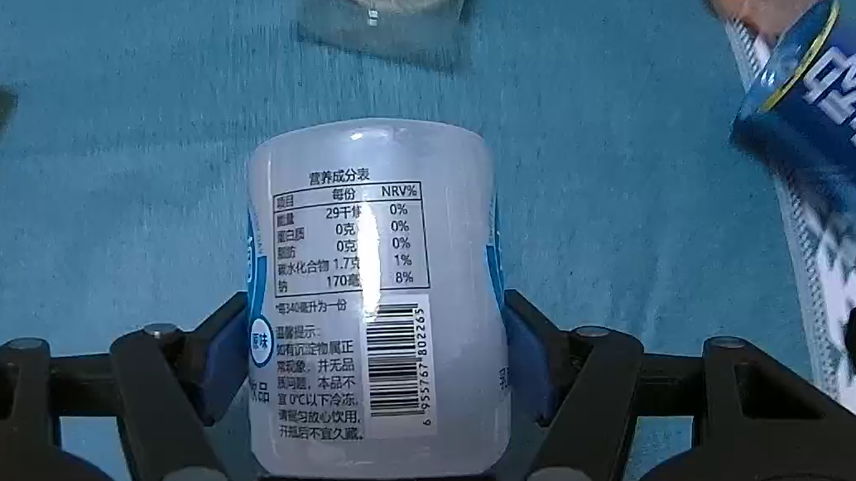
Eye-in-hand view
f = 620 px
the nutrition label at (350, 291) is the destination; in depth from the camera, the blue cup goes closer
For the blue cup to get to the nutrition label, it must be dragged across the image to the left.
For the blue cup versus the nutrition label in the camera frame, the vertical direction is up.
